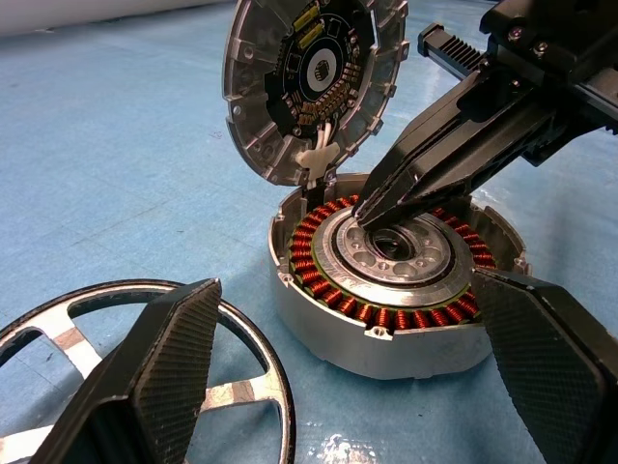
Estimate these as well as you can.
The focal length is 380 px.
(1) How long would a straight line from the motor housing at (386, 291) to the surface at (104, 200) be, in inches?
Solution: Just about 6.3 inches.
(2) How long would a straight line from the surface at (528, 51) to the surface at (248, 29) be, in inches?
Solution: Just about 3.4 inches.
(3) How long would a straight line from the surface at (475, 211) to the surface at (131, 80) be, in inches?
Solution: Just about 12.0 inches.
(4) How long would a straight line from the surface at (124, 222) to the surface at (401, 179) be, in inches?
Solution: Just about 5.5 inches.
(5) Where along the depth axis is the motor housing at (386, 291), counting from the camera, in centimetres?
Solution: Depth: 12.6 centimetres.
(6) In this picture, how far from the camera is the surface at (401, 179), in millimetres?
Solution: That's 135 millimetres.
